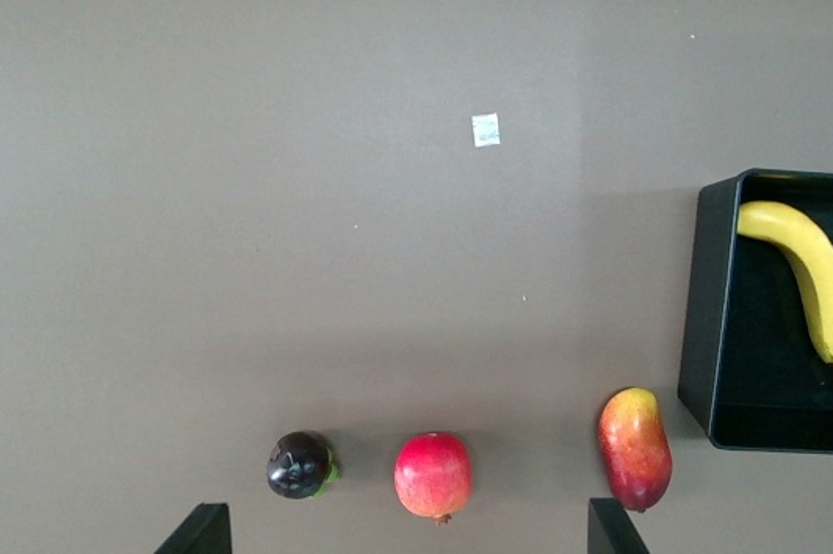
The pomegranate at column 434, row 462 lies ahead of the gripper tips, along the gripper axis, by 39.1 cm.
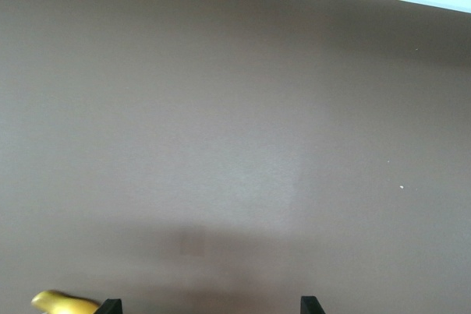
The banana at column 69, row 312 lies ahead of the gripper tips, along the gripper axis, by 10.0 cm.
